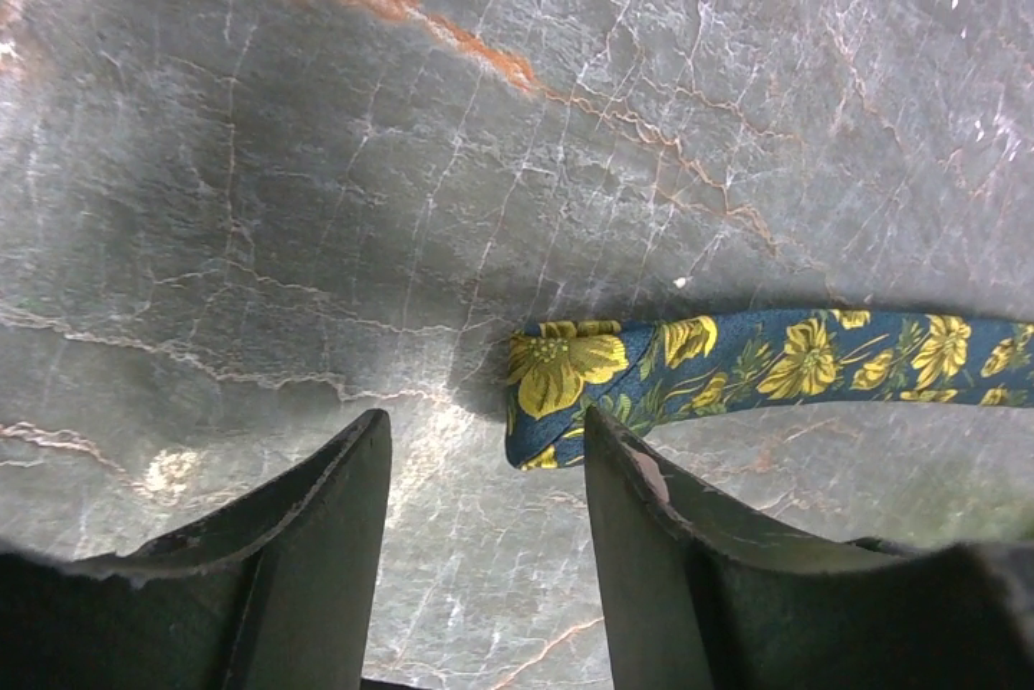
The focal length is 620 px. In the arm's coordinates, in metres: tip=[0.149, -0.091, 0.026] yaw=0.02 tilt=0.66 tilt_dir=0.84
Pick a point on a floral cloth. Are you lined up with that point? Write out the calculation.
Floral cloth: at (708, 365)
Where the gripper would land, going straight down: (445, 386)
Gap right in the picture ≈ 0.079 m
Gap up in the picture ≈ -0.005 m, ignoring height (the point only appears above the landing spot because of the viewpoint)
Picture right, in the arm's axes = (cos(yaw), sin(yaw)) = (cos(0.02), sin(0.02)) = (1.000, 0.020)
Picture up, in the arm's axes = (-sin(yaw), cos(yaw)) = (-0.020, 1.000)
Move = gap right × picture right + gap up × picture up = 0.079 × (1.000, 0.020) + (-0.005) × (-0.020, 1.000) = (0.079, -0.003) m
Target = tip + move = (0.149, -0.091) + (0.079, -0.003) = (0.228, -0.094) m
Length of the move = √(0.079² + (-0.003)²) = 0.079 m
Lined up (within 0.02 m)? 0.079 ≥ 0.02, so no
